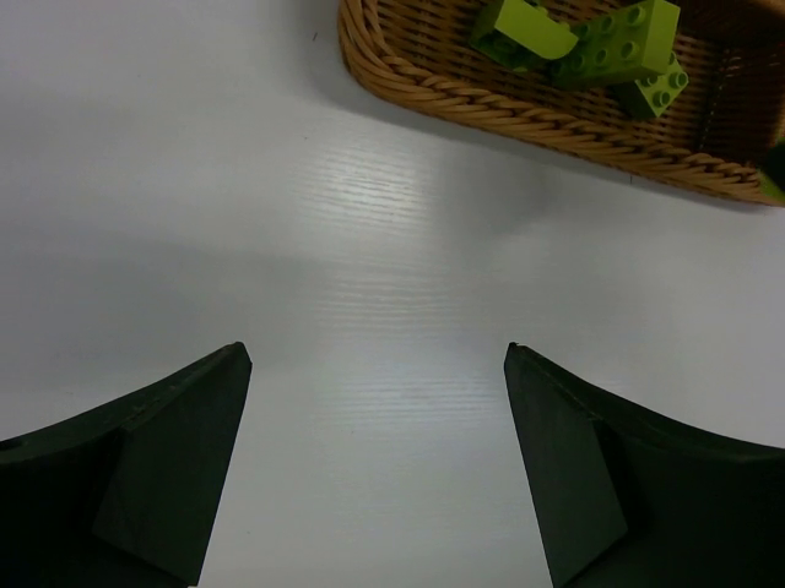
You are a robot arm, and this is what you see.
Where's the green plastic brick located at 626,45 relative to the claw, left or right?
Right

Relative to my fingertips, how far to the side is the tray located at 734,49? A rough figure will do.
23 centimetres to the right

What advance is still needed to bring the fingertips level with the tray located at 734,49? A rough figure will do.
25 centimetres

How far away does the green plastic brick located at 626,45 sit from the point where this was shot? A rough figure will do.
24 centimetres

